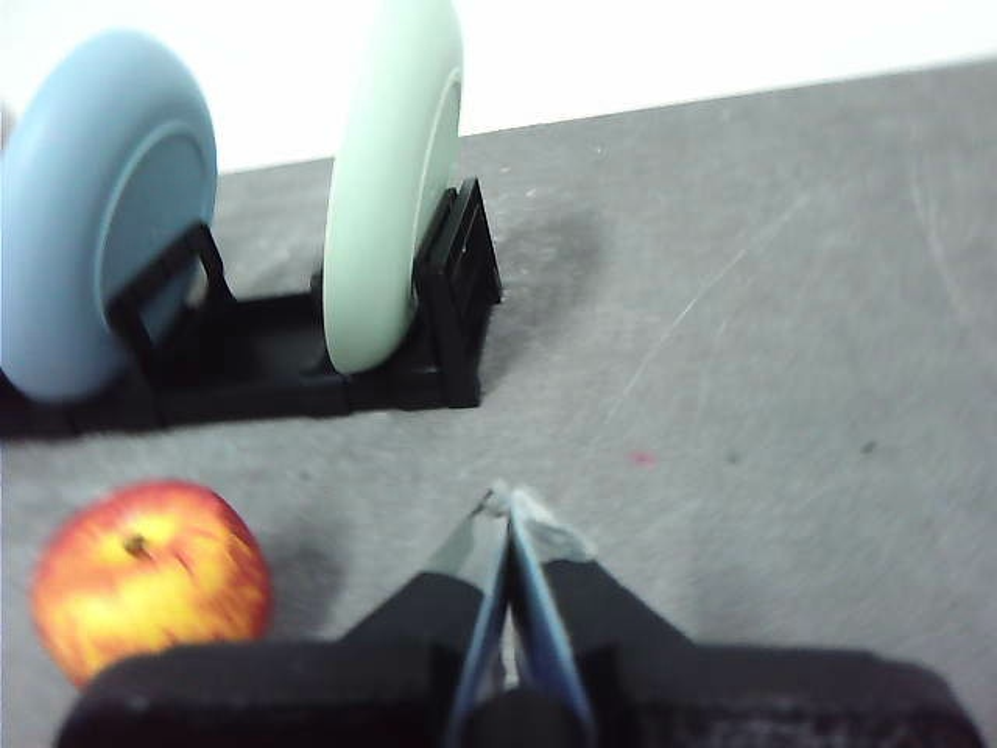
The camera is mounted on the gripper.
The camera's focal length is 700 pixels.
The straight-line distance between the gripper tips and the apple is 0.139 m.
